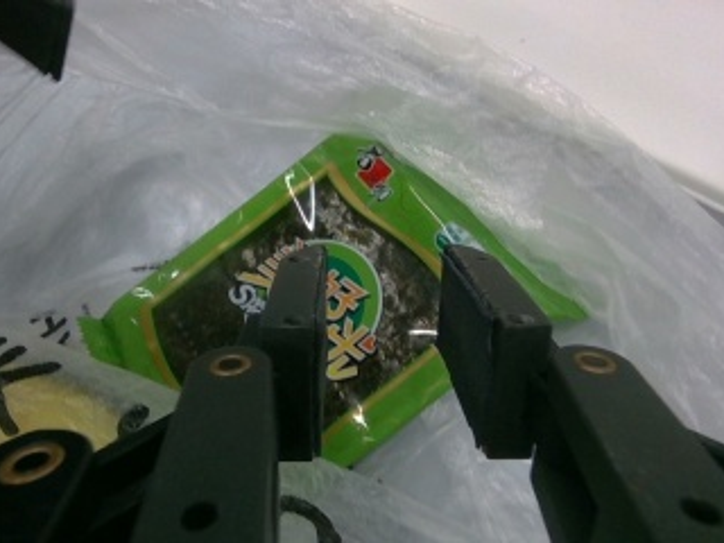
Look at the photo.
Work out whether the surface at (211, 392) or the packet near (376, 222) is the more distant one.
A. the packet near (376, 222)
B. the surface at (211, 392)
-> A
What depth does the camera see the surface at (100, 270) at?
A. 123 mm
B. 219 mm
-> B
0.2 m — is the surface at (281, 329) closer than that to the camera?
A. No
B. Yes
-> B
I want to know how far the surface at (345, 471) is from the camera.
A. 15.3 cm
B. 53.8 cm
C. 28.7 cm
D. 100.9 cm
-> A
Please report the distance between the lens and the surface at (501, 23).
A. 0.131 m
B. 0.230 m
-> B
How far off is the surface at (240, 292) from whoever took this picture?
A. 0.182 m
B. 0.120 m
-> A
